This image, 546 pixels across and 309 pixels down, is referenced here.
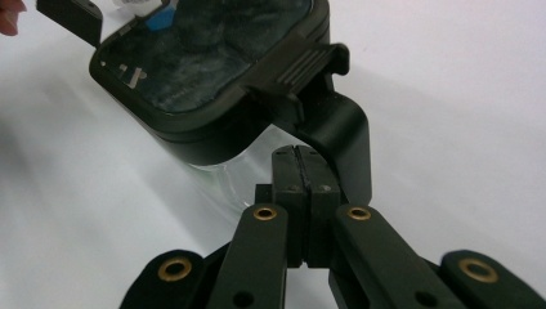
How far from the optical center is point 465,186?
0.138m

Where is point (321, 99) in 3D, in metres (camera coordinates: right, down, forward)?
(0.015, -0.017, 0.087)

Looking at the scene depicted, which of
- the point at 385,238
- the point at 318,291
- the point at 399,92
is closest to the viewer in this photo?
the point at 385,238

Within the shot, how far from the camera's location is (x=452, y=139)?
0.152 metres

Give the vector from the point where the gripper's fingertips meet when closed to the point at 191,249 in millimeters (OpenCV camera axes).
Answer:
(-53, 43, 39)

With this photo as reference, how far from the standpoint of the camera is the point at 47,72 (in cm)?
27.7

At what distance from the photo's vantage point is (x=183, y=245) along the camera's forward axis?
154 mm

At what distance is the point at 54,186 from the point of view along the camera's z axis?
196 millimetres

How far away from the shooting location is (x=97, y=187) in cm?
18.8

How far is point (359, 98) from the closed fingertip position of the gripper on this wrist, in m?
0.095

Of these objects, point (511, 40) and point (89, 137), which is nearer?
point (511, 40)

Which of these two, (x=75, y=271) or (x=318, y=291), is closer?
(x=318, y=291)

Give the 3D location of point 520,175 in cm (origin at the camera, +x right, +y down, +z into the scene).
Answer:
(12.1, 1.0, 13.5)

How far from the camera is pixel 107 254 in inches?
6.30

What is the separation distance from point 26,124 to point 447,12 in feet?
1.161

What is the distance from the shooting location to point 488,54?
0.584 feet

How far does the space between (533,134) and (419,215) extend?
0.076m

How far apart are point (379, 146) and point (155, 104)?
0.122 metres

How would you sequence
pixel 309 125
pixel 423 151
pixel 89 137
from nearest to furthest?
pixel 309 125 → pixel 423 151 → pixel 89 137

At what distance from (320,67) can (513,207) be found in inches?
4.85

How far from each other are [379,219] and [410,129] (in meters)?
0.111

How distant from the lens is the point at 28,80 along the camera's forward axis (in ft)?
0.906

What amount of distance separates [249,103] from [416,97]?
0.132m

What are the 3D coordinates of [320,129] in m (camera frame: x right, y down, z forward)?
(0.015, -0.008, 0.084)

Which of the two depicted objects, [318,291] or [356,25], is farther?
[356,25]

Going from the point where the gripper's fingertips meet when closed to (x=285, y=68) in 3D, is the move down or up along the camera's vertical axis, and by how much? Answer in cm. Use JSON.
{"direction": "up", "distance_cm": 3.1}

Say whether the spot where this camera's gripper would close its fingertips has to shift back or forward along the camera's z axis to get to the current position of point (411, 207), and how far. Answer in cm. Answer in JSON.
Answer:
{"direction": "forward", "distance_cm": 2.7}
